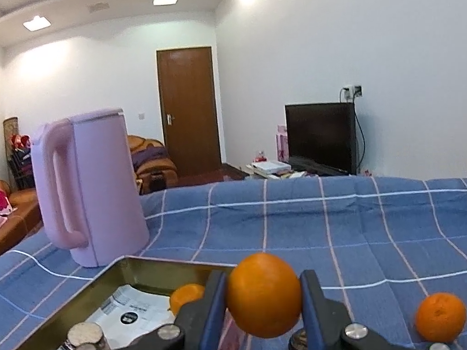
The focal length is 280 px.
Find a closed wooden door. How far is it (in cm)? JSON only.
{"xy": [188, 111], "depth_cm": 403.6}
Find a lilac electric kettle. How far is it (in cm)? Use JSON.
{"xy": [86, 187], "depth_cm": 31.4}
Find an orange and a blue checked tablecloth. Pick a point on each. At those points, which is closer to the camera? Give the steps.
Orange: pixel (264, 294), depth ~ 10.4 cm
Blue checked tablecloth: pixel (316, 224), depth ~ 39.8 cm
Depths: 10.4 < 39.8
Closer: orange
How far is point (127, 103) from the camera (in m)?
3.59
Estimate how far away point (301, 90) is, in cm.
216.3
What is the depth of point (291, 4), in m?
1.94
